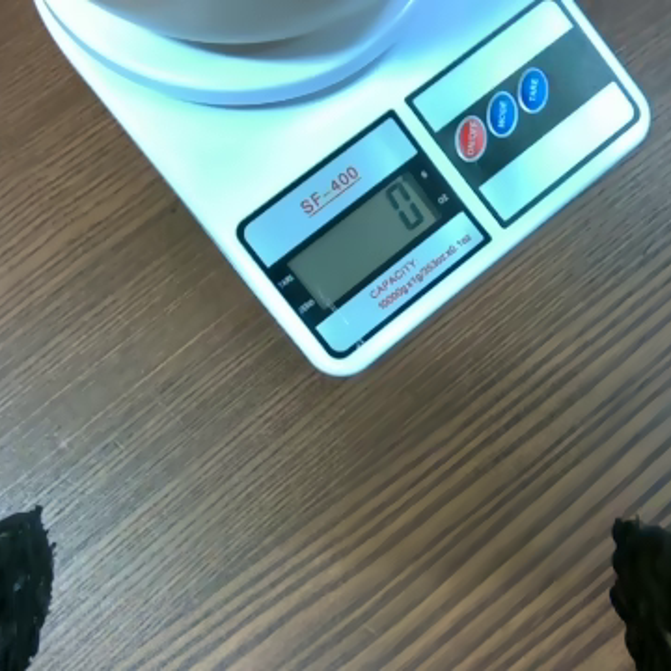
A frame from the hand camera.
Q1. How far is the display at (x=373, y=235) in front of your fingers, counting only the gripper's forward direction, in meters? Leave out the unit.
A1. 0.125

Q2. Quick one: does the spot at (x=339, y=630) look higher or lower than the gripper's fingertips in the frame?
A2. lower

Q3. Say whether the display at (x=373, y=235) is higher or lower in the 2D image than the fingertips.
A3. higher

